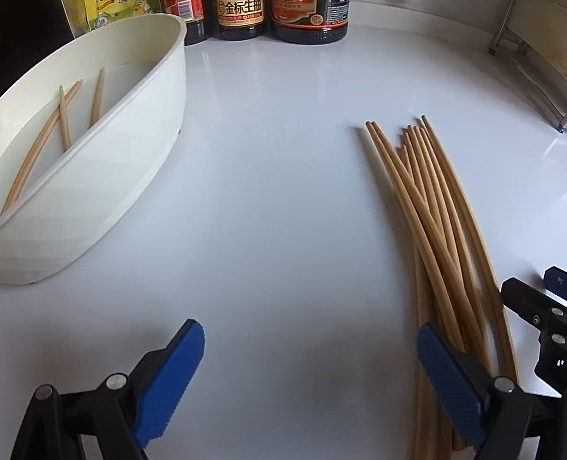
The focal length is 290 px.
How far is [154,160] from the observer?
6.93 inches

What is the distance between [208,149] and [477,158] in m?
0.225

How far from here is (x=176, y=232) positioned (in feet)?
0.573

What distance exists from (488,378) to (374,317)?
0.271ft

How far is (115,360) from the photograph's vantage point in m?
0.133

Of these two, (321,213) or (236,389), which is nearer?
(236,389)

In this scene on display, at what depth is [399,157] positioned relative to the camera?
19.3cm

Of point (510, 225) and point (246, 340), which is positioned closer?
point (246, 340)

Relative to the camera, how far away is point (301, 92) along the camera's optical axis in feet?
0.811

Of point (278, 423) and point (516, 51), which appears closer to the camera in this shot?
point (278, 423)

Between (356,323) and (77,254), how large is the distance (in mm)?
179

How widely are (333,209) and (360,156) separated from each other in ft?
0.179

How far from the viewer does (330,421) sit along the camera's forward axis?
4.68 inches

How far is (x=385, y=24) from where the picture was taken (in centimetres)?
34.9

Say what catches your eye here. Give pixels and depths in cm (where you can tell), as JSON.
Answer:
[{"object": "white oval tub", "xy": [123, 164], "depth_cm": 14.4}, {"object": "metal rack", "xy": [562, 46]}]

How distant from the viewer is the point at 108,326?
144 mm

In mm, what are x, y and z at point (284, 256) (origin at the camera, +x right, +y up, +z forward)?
(0, -15, 165)

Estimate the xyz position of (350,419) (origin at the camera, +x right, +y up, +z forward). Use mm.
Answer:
(31, -94, 119)
